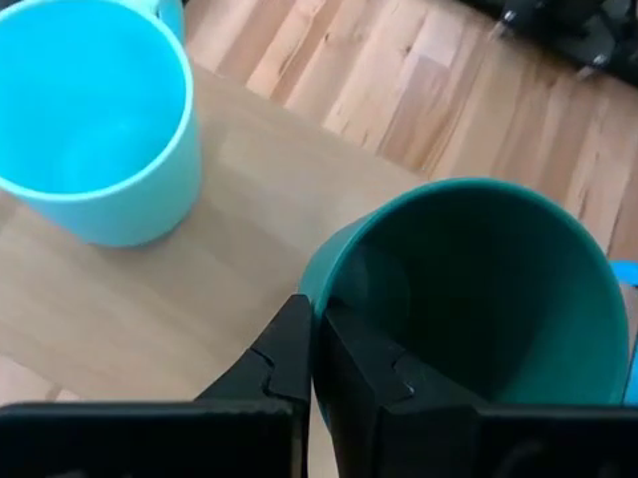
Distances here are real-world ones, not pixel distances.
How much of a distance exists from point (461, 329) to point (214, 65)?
37.0 centimetres

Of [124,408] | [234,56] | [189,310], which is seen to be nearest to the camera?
[124,408]

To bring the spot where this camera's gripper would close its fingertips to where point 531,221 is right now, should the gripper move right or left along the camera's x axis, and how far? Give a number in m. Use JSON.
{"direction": "right", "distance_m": 0.055}

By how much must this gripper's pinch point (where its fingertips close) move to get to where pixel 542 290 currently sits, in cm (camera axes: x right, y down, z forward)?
(6.4, -0.5, 2.0)

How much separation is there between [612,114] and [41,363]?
0.585 meters

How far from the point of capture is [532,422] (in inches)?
1.45

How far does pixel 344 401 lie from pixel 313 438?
166 mm

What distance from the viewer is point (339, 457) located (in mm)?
84

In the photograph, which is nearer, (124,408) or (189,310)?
(124,408)

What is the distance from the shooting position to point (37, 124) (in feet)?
0.628

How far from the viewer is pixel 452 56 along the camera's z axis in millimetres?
482

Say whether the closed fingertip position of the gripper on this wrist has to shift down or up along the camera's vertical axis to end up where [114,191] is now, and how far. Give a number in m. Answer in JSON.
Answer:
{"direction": "up", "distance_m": 0.036}

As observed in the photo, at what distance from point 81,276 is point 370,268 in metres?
0.156

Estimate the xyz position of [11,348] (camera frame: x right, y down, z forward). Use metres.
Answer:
(-0.156, 0.056, 0.203)

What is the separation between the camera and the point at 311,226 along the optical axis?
0.254 metres

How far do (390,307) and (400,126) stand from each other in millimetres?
316

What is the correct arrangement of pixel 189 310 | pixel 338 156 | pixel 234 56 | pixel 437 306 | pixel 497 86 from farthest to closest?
pixel 497 86, pixel 234 56, pixel 338 156, pixel 189 310, pixel 437 306

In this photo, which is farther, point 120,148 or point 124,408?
point 120,148

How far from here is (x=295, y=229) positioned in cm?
25.2

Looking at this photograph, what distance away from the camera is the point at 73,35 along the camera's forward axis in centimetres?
17.4

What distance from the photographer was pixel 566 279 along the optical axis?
12.2 cm

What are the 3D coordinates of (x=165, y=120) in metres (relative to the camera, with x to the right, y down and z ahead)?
(-0.082, -0.063, 0.222)

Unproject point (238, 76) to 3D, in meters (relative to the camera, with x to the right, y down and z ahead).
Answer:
(-0.081, -0.162, 0.423)

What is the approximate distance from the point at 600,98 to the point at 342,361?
1.820ft

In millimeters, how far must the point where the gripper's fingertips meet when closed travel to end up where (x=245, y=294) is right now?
135

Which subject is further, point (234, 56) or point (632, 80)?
point (632, 80)

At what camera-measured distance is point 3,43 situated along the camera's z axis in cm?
15.4
